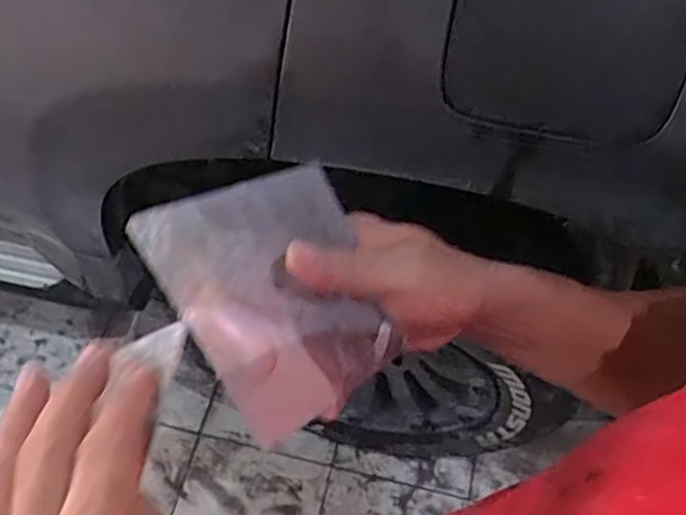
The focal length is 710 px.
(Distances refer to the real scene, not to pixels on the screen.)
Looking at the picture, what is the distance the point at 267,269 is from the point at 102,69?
65.9 cm

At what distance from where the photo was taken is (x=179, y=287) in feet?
1.204

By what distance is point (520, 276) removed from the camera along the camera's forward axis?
42.7 cm

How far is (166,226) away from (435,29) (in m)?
0.564

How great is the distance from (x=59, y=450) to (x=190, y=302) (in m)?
0.109

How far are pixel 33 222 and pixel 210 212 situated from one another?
112.2 cm

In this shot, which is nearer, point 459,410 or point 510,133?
point 510,133

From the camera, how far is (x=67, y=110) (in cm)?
100.5

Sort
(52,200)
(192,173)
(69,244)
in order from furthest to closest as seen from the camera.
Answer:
(69,244)
(52,200)
(192,173)

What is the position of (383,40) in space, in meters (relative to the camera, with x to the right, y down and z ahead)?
(0.049, -0.263, 0.860)

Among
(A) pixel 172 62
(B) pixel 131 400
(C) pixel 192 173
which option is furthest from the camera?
(C) pixel 192 173

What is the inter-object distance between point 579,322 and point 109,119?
0.770 metres

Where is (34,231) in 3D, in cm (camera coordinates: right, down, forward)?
(-60.5, -5.2, 138.9)

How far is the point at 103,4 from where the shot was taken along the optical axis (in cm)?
83.3

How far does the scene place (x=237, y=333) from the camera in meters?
0.372

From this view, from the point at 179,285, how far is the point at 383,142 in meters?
0.496

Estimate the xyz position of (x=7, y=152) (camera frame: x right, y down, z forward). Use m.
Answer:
(-0.535, -0.167, 1.131)

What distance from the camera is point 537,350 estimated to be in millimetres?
435

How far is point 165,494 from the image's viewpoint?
61.88 inches

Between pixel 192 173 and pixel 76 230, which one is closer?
pixel 192 173

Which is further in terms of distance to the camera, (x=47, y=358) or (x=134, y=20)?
(x=47, y=358)

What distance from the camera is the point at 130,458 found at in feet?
0.924

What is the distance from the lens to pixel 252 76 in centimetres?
81.1
